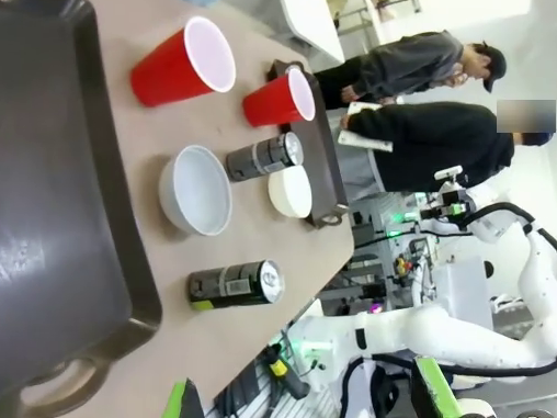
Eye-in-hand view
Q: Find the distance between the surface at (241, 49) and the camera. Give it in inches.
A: 29.3 in
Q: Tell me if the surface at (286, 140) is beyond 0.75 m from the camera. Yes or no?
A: no
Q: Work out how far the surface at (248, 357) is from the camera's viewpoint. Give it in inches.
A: 22.6 in
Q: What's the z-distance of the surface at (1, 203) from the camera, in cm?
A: 28.9 cm
